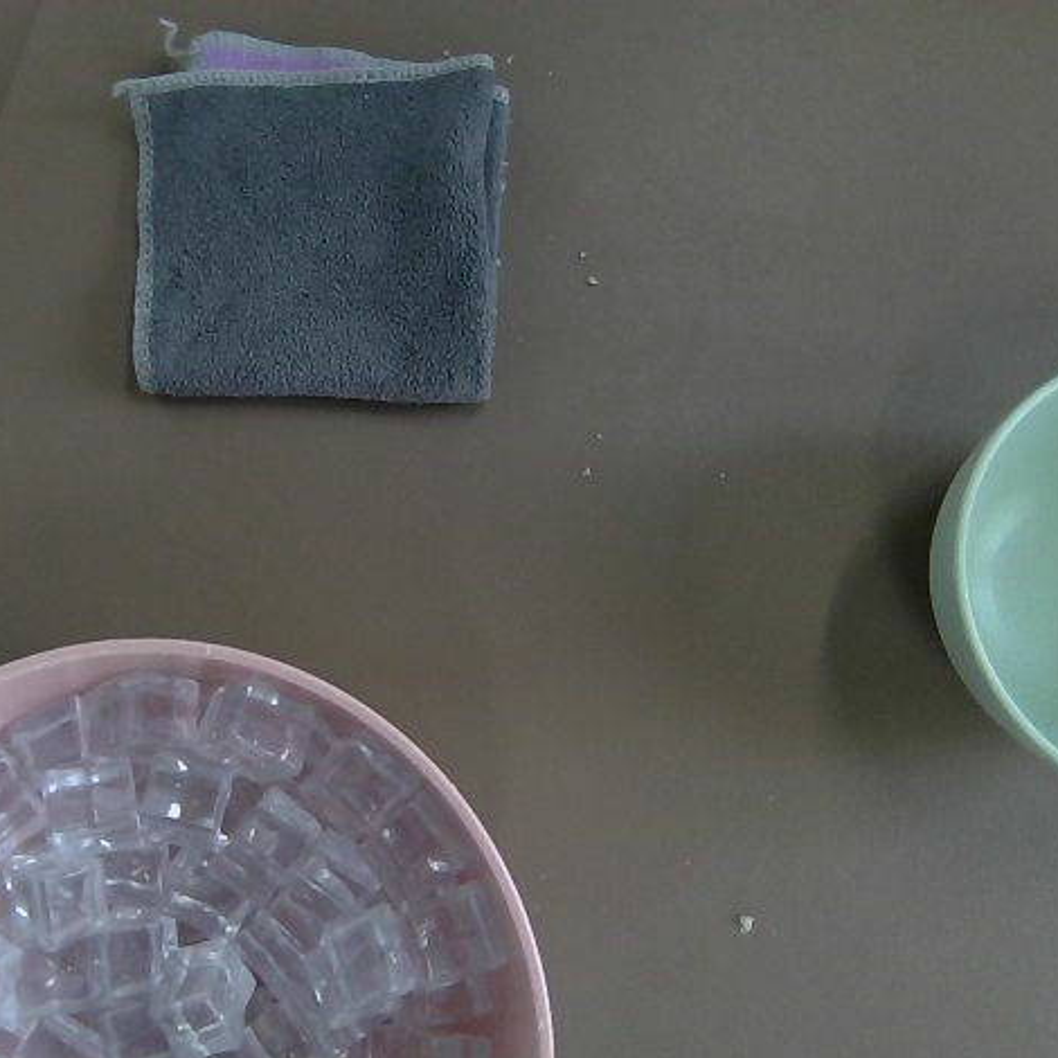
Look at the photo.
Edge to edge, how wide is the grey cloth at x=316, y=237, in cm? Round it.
13 cm
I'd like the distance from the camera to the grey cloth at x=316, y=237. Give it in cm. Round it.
36 cm
